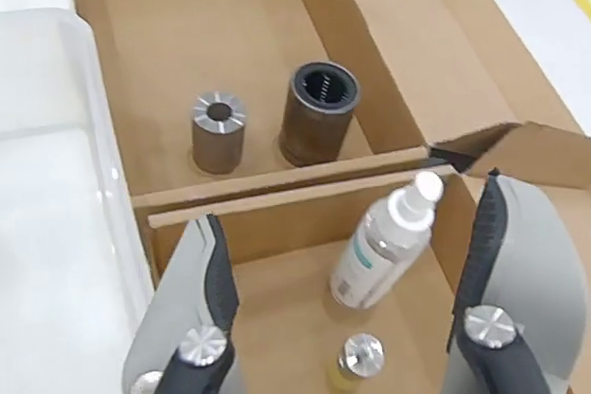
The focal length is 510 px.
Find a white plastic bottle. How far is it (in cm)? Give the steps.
Position in the image: (376, 250)
Edges: (362, 216), (414, 262)
Apparent size = √((414 - 362)² + (262 - 216)²) = 69 px
True size ≈ 4.1 cm
Distance = focal length × true size / apparent size = 510 × 4.1 / 69 = 30.3 cm
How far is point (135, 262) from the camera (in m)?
0.249
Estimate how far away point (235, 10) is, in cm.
47.7
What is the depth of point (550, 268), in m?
0.099
